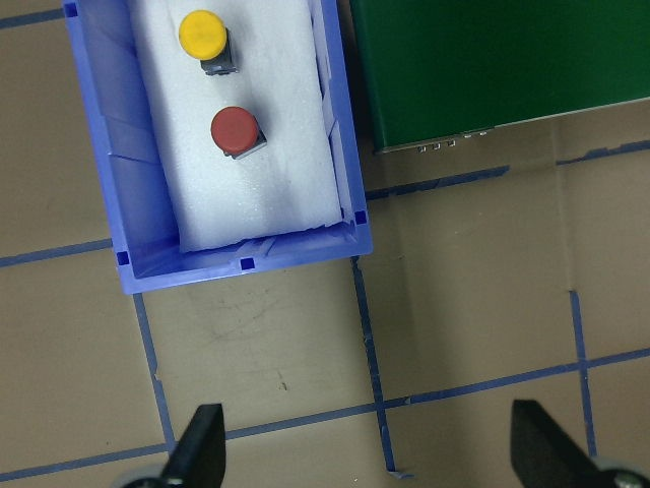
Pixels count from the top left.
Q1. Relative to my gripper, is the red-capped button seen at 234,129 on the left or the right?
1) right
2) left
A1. 2

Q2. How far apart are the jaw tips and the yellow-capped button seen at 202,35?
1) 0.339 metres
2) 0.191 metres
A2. 1

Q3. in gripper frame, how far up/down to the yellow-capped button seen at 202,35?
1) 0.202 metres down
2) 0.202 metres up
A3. 2

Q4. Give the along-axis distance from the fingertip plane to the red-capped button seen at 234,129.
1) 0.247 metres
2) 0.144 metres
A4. 1

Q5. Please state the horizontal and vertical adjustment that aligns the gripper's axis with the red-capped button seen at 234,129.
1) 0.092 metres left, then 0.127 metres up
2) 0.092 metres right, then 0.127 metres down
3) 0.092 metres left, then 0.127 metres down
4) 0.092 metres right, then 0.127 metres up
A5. 1

